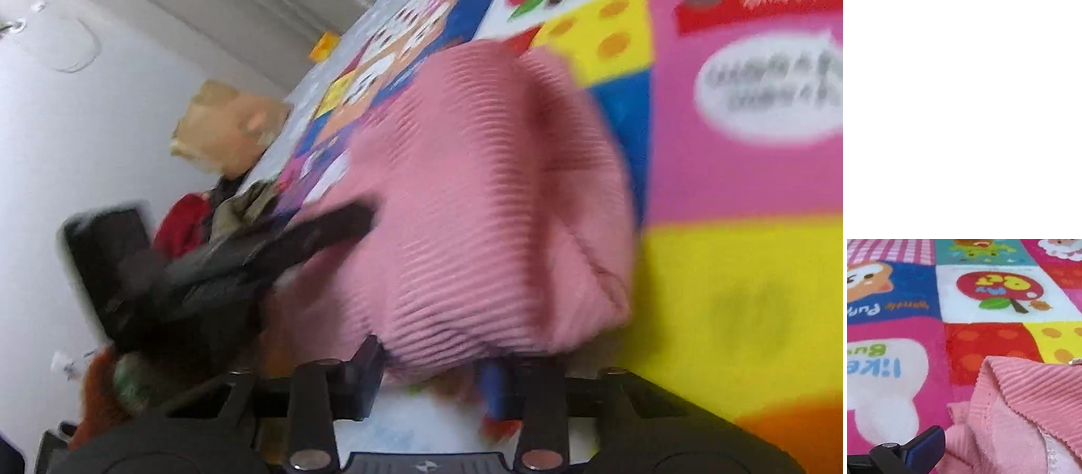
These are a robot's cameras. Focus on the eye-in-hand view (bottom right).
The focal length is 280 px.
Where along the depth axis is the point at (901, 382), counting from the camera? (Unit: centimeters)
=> ~22 cm
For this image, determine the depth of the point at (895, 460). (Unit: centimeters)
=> ~9 cm
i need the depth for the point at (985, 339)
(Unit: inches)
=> ~11 in
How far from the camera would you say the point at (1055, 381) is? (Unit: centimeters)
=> ~14 cm
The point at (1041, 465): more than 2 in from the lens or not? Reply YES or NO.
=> YES
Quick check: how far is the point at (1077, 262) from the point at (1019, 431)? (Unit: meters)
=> ~0.47 m
